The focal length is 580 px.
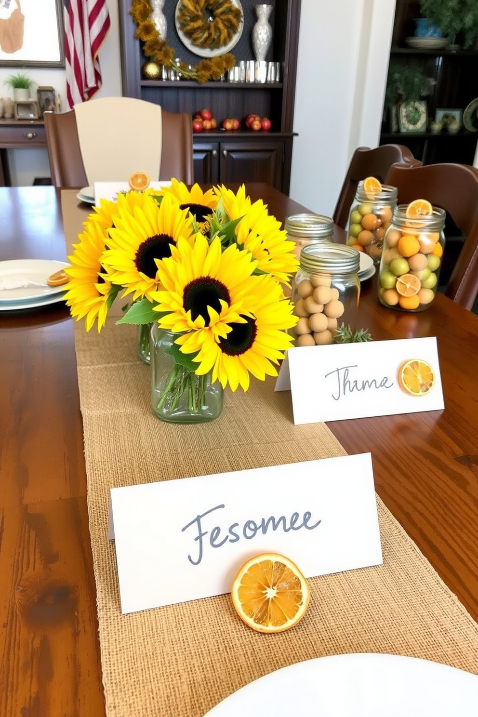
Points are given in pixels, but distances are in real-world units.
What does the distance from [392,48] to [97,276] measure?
3.40 metres

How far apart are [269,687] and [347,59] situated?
3701mm

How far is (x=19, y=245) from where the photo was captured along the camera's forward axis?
1237mm

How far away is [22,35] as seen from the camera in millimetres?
3031

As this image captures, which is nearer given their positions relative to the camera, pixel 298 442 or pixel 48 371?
pixel 298 442

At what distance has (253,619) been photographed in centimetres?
41

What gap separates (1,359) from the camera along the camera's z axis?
0.78 m

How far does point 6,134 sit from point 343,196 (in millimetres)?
2003

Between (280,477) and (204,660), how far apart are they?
0.14m

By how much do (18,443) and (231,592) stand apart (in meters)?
0.30

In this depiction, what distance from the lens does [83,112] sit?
2027 mm

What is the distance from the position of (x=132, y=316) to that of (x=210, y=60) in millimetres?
2970

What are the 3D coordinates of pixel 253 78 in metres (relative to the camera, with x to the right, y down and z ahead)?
(0.08, -1.54, 3.18)

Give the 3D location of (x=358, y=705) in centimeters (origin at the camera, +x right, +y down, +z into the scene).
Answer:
(7, 20, 34)

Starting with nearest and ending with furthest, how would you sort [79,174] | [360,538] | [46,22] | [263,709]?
[263,709]
[360,538]
[79,174]
[46,22]

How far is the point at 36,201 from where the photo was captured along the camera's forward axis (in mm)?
1662

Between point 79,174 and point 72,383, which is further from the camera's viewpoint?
point 79,174

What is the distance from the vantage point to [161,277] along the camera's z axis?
491 millimetres

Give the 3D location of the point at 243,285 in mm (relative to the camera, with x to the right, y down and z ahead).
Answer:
(4, -63, 504)

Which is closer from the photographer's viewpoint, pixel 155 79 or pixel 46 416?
pixel 46 416

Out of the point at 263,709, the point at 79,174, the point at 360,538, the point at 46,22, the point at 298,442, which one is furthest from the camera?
the point at 46,22

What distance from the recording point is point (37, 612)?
0.42 metres

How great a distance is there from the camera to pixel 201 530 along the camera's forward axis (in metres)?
0.44
